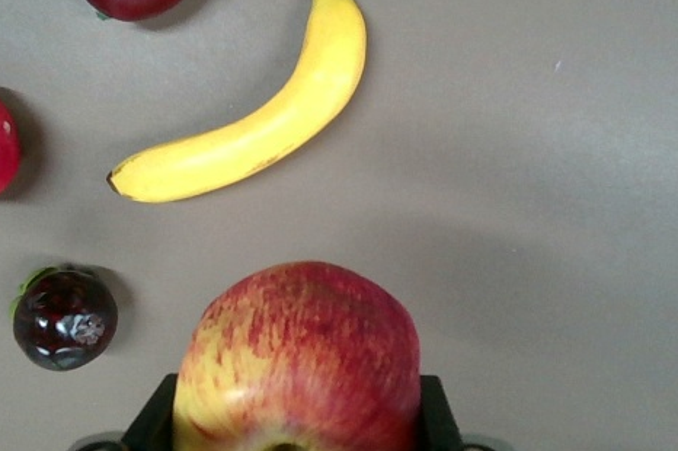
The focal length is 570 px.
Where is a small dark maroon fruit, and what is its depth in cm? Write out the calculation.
Location: (64, 310)
Endpoints: (65, 265), (65, 370)
Size in the image = 370 − 265 = 105 px
True size ≈ 6.4 cm
Depth = focal length × true size / size in the image = 570 × 6.4 / 105 = 34.7 cm
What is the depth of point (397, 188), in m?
0.372
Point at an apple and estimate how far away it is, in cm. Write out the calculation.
Location: (297, 397)
Endpoints: (175, 405), (419, 405)
Size in the image = 419 − 175 = 244 px
True size ≈ 5.8 cm
Depth = focal length × true size / size in the image = 570 × 5.8 / 244 = 13.5 cm
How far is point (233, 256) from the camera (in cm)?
37.9
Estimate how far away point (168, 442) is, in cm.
13.8
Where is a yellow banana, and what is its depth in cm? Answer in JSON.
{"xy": [184, 168], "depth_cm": 33.1}
